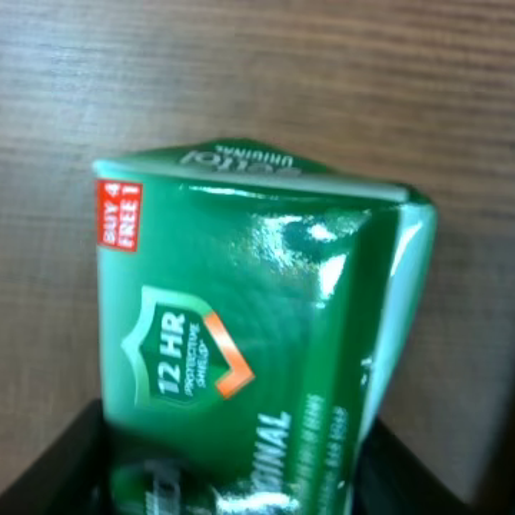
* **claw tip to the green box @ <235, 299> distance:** 0.040 meters.
